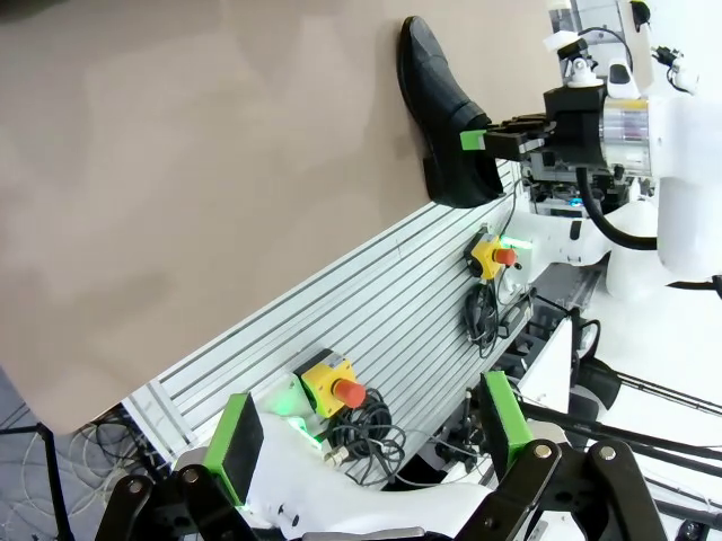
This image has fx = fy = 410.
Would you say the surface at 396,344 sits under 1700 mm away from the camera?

yep

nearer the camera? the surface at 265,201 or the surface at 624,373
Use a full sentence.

In this photo, of the surface at 265,201 and the surface at 624,373, the one closer to the camera is the surface at 265,201.

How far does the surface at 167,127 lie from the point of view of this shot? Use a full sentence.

The estimated depth of the surface at 167,127 from the camera is 313 mm.

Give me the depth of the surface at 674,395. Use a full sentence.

The estimated depth of the surface at 674,395 from the camera is 2323 mm.

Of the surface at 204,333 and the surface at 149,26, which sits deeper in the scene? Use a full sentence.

Between the surface at 204,333 and the surface at 149,26, the one lying at greater depth is the surface at 204,333.

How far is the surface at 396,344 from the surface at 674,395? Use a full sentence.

The surface at 396,344 and the surface at 674,395 are 2803 mm apart.

